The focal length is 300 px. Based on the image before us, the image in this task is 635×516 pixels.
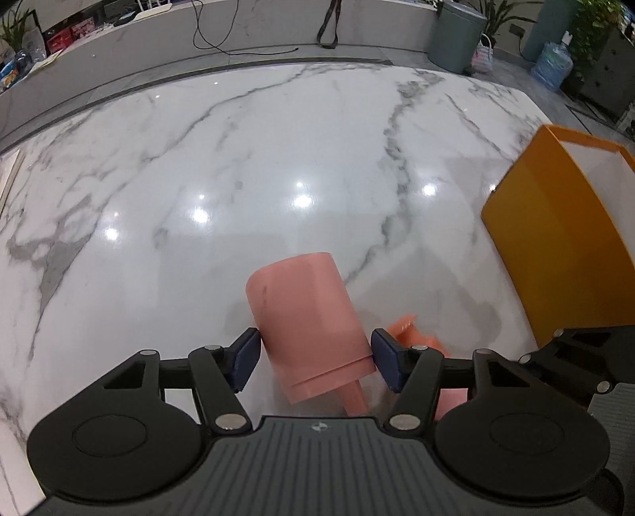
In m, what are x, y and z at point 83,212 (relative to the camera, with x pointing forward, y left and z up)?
(0.226, 0.238, 0.054)

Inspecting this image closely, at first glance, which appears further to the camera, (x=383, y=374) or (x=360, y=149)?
(x=360, y=149)

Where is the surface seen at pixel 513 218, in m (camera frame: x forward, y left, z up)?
(0.207, -0.162, 0.039)

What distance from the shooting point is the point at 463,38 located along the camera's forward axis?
106.7 centimetres

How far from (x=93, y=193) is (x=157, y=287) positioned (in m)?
0.151

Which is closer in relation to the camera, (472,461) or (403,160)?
(472,461)

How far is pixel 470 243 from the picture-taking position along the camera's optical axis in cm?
23.7

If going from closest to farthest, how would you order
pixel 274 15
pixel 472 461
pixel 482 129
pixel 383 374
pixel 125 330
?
pixel 472 461, pixel 383 374, pixel 125 330, pixel 482 129, pixel 274 15

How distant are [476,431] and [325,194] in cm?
22.1

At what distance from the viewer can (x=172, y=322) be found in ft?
0.622

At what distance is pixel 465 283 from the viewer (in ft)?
0.718

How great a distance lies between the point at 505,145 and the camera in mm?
317

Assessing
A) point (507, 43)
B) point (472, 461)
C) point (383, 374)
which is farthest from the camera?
point (507, 43)

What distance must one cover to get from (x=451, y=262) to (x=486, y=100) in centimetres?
34.8

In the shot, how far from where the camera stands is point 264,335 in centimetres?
14.2

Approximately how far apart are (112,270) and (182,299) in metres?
0.076

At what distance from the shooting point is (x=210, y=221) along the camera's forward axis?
229mm

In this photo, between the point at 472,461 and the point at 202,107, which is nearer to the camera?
the point at 472,461

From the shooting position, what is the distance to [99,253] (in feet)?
0.685

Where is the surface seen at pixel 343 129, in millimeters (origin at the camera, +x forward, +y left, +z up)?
(292, -26, 144)

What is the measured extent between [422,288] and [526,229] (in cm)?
10.2

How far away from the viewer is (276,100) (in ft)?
1.020

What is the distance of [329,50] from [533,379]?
1.623m
